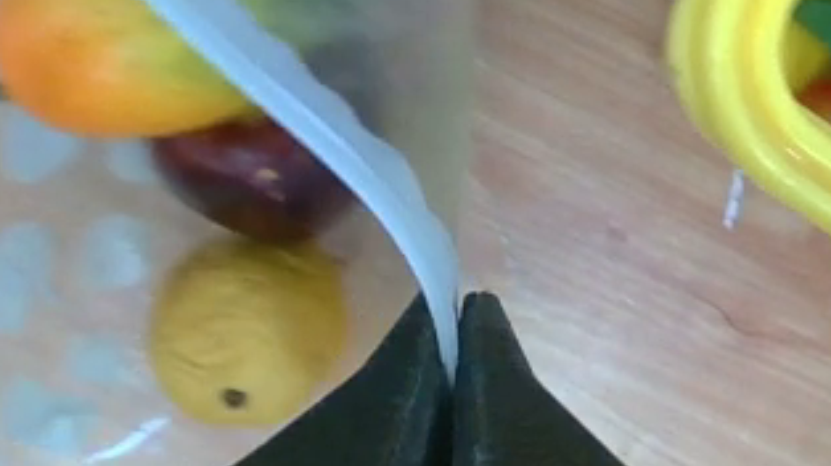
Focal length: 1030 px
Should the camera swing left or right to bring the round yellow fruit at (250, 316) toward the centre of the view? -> left
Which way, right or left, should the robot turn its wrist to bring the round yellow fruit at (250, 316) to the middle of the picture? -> left
